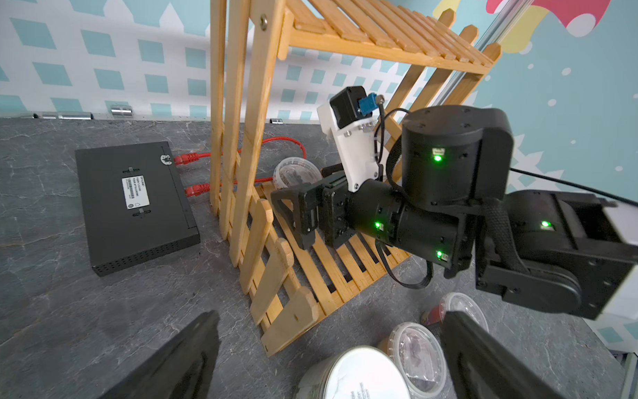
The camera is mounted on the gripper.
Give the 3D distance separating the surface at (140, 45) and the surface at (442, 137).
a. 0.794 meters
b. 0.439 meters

b

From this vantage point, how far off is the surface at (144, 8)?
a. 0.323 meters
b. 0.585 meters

a

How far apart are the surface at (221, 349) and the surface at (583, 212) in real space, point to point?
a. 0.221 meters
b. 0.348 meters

b

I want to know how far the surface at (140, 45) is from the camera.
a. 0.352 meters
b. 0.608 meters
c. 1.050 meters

a

